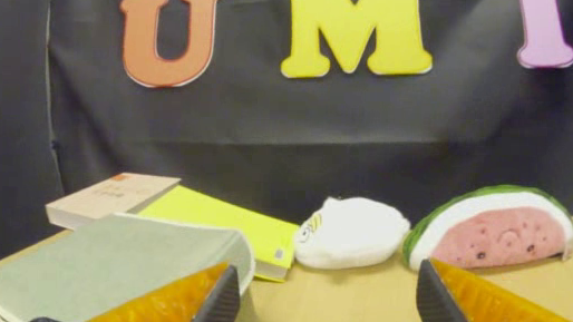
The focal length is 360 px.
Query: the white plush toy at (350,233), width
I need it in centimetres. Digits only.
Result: 18.0
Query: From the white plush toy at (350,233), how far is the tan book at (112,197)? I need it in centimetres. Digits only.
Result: 41.6
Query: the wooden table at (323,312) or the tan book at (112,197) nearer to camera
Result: wooden table
